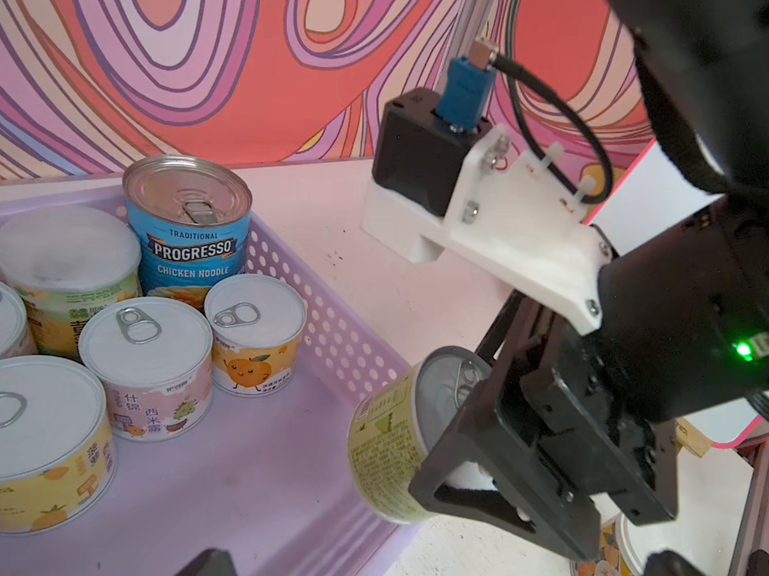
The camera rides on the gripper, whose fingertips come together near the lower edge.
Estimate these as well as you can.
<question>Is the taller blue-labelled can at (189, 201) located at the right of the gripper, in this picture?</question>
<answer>Nope</answer>
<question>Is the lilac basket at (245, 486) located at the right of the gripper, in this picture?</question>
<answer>Nope</answer>
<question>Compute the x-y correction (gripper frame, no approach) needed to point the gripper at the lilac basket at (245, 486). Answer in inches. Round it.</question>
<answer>left 5, down 6</answer>
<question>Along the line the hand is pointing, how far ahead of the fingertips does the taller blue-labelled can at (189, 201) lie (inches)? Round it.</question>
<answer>10</answer>
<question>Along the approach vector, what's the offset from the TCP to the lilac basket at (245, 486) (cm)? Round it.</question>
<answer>17</answer>
